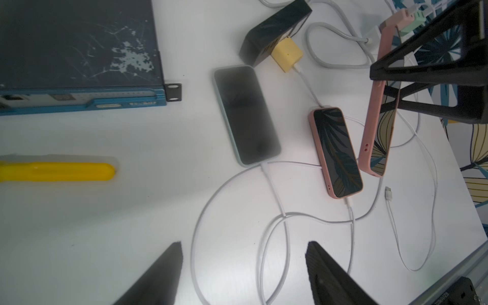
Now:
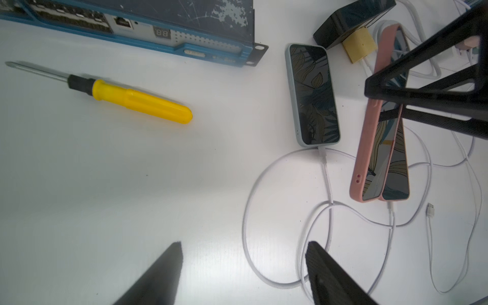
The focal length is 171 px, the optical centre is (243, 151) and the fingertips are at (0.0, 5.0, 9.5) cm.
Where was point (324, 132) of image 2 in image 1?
[263, 147]
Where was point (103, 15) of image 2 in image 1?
out of view
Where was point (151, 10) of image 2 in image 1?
[38, 81]
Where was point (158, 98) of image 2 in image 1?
[69, 164]
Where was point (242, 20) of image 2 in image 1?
[146, 65]
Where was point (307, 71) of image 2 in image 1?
[234, 94]
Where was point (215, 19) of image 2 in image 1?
[116, 72]
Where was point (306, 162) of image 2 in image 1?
[251, 182]
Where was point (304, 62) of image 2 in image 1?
[231, 85]
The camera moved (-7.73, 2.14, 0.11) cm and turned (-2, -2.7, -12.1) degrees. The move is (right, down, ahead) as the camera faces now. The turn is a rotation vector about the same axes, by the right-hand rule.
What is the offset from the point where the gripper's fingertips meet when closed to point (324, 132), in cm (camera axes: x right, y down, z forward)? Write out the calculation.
Match in image 1: (263, 147)
Lens distortion: small
With the camera's turn undone = (263, 147) rotated by (2, 2.7, 12.1) degrees = (272, 146)
Parallax in x = 272 - 324 = -52 px
Pixels from centre = 272 - 243 = 29 px
Depth = (focal length * move right - pixels from centre * move ahead) / parallax = (171 * (-7.73) - 29 * 0.11) / (-52) = (-1321.83 - 3.19) / (-52) = -1325.02 / (-52) = 25.5 cm
Right of the camera = (x - centre x) * depth / focal length = (324 - 243) * 25.5 / 171 = 12.1 cm
Down from the camera = (y - centre y) * depth / focal length = (132 - 151) * 25.5 / 171 = -2.8 cm
Offset = (right, down, depth) - fingertips = (12.1, -2.8, 25.5) - (0.0, 5.0, 9.5) = (12.1, -7.8, 16.0) cm
Between the fingers? no
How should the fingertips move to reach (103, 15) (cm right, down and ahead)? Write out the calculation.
Match in image 1: out of view, so can't triangulate
Depth: about 15.9 cm
Right of the camera: about -13.0 cm
Down from the camera: about -11.9 cm
Offset = (right, down, depth) - fingertips = (-13.0, -11.9, 15.9) - (0.0, 5.0, 9.5) = (-13.0, -16.9, 6.4) cm
Between the fingers? no
